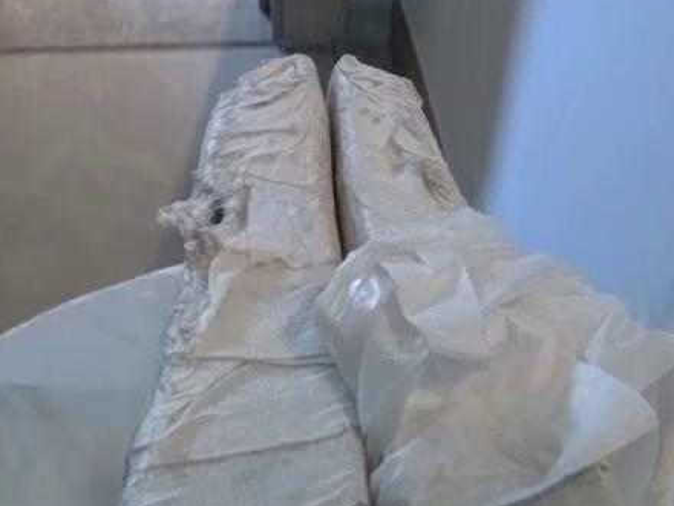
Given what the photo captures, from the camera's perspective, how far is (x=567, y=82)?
62.0 centimetres

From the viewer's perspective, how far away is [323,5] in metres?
1.130

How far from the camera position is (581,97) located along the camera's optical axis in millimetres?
598

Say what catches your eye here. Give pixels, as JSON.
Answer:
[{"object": "trash bag", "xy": [17, 483]}]

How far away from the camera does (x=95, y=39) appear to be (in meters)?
1.162

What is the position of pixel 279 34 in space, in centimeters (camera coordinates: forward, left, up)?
(115.9, 7.2, 25.9)

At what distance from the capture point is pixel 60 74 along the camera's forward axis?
112.4 centimetres

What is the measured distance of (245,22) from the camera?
119.5 centimetres

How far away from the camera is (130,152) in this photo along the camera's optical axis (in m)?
1.046

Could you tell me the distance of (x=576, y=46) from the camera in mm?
597
